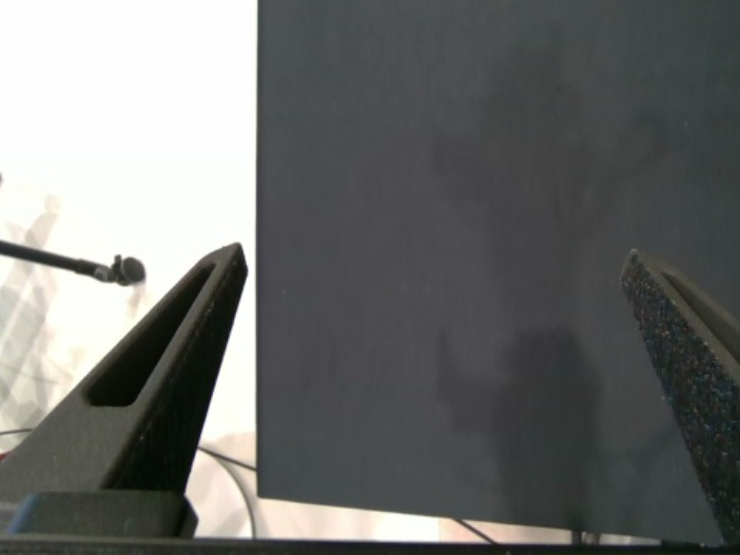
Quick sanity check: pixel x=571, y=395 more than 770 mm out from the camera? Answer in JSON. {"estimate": false}
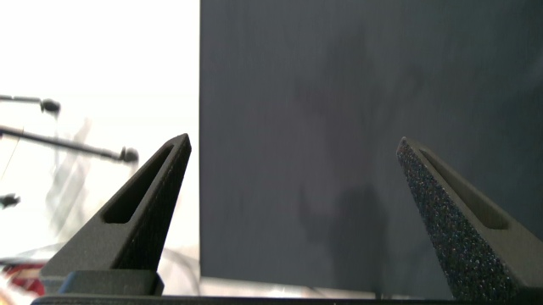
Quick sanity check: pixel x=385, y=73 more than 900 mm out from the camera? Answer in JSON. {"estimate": false}
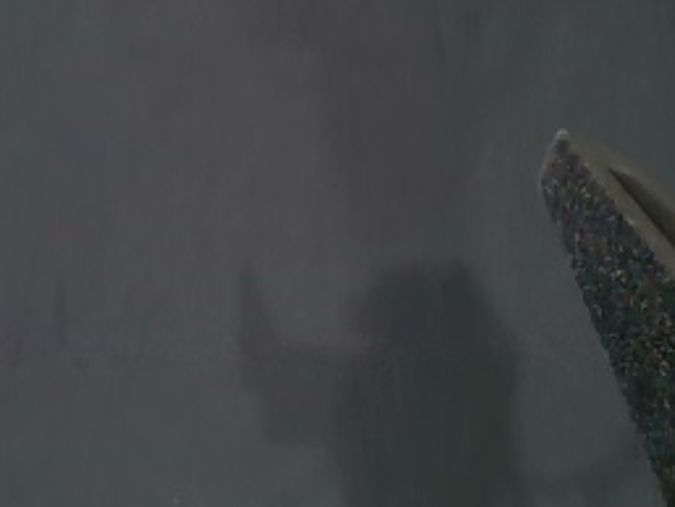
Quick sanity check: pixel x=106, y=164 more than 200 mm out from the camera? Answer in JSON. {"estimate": true}
